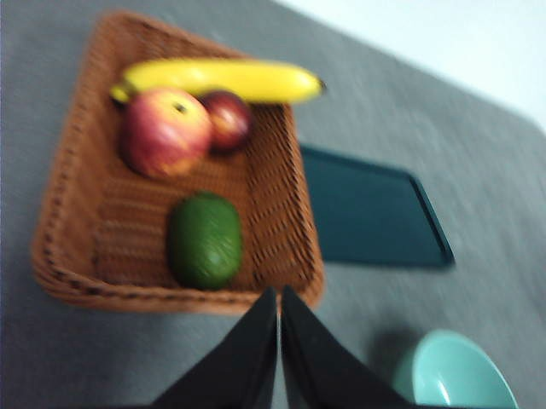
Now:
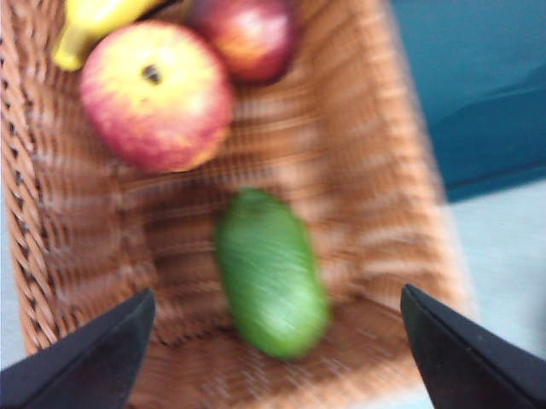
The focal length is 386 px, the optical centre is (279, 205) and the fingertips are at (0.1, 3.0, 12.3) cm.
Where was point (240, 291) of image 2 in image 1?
[186, 243]
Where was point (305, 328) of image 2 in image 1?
[227, 268]
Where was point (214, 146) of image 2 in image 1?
[192, 162]
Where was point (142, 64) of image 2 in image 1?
[176, 102]
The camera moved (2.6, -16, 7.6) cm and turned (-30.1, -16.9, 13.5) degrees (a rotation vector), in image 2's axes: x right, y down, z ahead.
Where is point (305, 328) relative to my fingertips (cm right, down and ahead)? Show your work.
Match in image 1: (227, 268)
Lens distortion: small
With the camera's turn undone = (227, 268) rotated by (30.1, 16.9, -13.5) degrees = (335, 55)
Parallax in y = 55 - 328 = -273 px
Pixels from centre = 55 - 205 = -150 px
Depth = (focal length · move down - pixels from centre · move ahead) / parallax = (386 · (-16) - (-150) · 7.6) / (-273) = (-6176 - (-1140)) / (-273) = -5036 / (-273) = 18.4 cm
Right of the camera = (x - centre x) · depth / focal length = (305 - 279) · 18.4 / 386 = 1.2 cm
Down from the camera = (y - centre y) · depth / focal length = (328 - 205) · 18.4 / 386 = 5.9 cm
From the fingertips = (right, down, depth) - fingertips = (1.2, 5.9, 18.4) - (0.1, 3.0, 12.3) = (1.1, 2.9, 6.1) cm
Between the fingers? no
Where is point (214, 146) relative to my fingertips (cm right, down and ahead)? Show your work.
Match in image 1: (192, 162)
Lens distortion: small
With the camera's turn undone = (192, 162) rotated by (30.1, 16.9, -13.5) degrees = (266, -60)
Parallax in y = -60 - 146 = -206 px
Pixels from centre = -60 - 205 = -265 px
Depth = (focal length · move down - pixels from centre · move ahead) / parallax = (386 · (-16) - (-265) · 7.6) / (-206) = (-6176 - (-2014)) / (-206) = -4162 / (-206) = 20.2 cm
Right of the camera = (x - centre x) · depth / focal length = (214 - 279) · 20.2 / 386 = -3.4 cm
Down from the camera = (y - centre y) · depth / focal length = (146 - 205) · 20.2 / 386 = -3.1 cm
From the fingertips = (right, down, depth) - fingertips = (-3.4, -3.1, 20.2) - (0.1, 3.0, 12.3) = (-3.5, -6.1, 7.9) cm
Between the fingers? no
